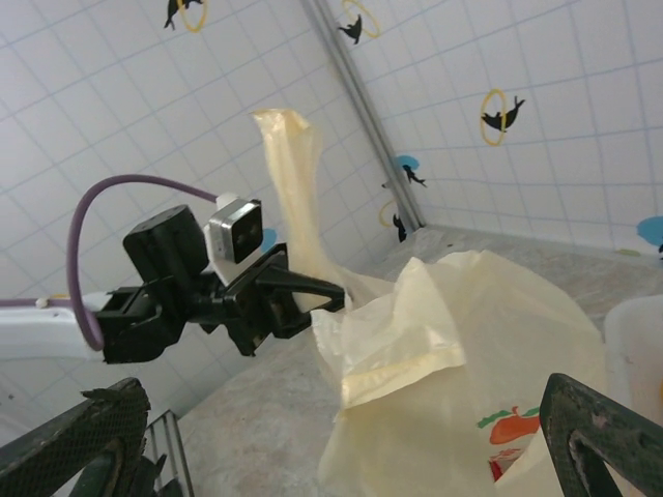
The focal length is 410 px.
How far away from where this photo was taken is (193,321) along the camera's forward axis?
400 millimetres

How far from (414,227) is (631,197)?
1.753ft

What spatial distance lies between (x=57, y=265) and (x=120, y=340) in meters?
0.446

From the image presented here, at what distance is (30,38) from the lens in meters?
0.658

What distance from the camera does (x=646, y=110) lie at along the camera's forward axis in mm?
505

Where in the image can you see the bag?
(466, 404)

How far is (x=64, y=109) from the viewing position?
695mm

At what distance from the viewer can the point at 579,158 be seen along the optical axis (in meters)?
0.617

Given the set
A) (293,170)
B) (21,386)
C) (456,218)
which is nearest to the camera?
(293,170)

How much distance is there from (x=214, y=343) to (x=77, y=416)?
2.814ft

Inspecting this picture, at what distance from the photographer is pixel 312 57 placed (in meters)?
0.886

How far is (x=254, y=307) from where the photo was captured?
35.2 centimetres

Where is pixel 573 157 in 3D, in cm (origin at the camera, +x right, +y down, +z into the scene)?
(36.9, -14.2, 62.3)

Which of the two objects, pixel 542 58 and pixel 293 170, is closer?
pixel 293 170

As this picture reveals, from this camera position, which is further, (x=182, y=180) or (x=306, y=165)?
(x=182, y=180)

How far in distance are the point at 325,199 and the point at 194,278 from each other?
602 mm

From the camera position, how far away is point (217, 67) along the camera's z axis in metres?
0.799

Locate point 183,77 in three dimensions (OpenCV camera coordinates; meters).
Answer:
(-0.291, -0.331, 0.774)
